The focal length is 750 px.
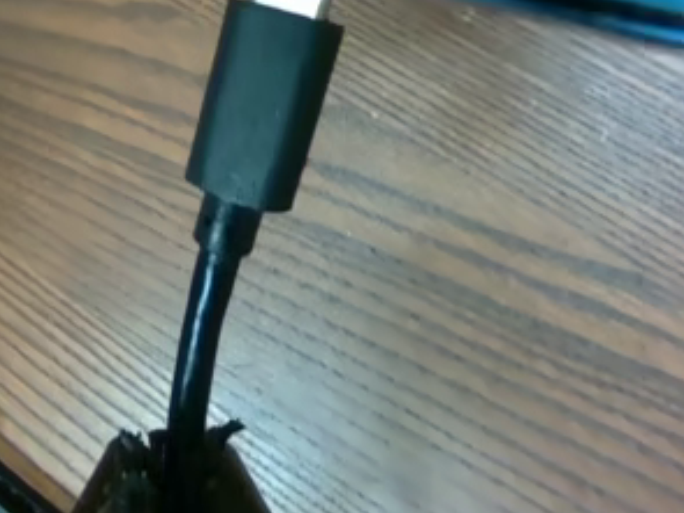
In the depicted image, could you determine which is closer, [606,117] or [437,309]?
[606,117]

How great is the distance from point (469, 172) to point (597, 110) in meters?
0.041

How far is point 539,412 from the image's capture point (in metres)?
0.263

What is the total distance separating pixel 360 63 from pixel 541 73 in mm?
56

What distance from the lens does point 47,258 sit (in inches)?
11.45

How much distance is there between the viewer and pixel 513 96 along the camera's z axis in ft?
0.811

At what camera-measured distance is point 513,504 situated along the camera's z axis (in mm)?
270

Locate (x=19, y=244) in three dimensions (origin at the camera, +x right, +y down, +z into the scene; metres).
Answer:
(-0.132, -0.004, 0.292)

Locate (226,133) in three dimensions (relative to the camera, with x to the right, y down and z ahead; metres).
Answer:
(-0.013, -0.014, 0.084)

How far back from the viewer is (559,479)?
0.266 meters

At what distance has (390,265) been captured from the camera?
0.264 m

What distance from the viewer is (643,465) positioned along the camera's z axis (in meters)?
0.260

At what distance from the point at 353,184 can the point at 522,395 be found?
0.087m

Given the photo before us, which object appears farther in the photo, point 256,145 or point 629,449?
point 629,449

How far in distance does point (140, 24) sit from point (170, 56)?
1.7 centimetres

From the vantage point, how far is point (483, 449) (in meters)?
0.269

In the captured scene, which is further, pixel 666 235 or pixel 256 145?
pixel 666 235

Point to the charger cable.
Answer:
(198, 358)
